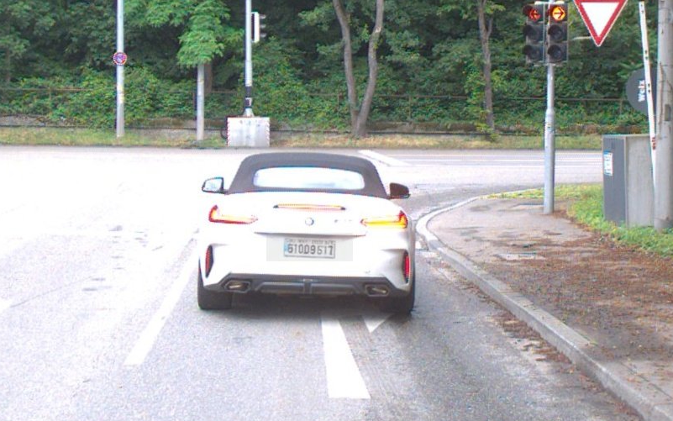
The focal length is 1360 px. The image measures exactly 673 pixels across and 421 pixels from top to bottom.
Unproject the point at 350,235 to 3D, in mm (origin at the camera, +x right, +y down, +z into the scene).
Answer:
(114, 194, 11010)

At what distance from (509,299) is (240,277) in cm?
258

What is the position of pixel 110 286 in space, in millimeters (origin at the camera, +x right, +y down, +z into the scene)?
(-2148, 682, 12926)

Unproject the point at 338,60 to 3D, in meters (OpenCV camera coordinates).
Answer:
(0.06, -4.99, 46.92)

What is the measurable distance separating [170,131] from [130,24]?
437 cm

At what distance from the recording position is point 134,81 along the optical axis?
4699cm

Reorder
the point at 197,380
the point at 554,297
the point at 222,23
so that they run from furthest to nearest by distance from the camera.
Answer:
the point at 222,23 → the point at 554,297 → the point at 197,380

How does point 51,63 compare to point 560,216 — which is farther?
point 51,63

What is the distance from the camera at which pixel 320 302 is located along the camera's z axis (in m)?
12.1

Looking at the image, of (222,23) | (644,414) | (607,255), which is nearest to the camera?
(644,414)

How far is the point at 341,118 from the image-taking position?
4732 cm

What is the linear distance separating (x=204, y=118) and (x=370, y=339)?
36256 mm

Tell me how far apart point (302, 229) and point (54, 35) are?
40.0 metres

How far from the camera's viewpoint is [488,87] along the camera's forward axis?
4629 cm

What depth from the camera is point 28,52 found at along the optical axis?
152ft

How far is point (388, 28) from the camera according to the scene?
4751 centimetres

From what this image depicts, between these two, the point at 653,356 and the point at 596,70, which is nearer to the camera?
the point at 653,356

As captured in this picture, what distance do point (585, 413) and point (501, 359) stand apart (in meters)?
1.88

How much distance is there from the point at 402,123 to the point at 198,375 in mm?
38926

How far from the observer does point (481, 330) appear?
417 inches

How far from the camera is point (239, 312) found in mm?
11429

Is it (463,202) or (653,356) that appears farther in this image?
(463,202)

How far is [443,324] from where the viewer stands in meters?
11.0
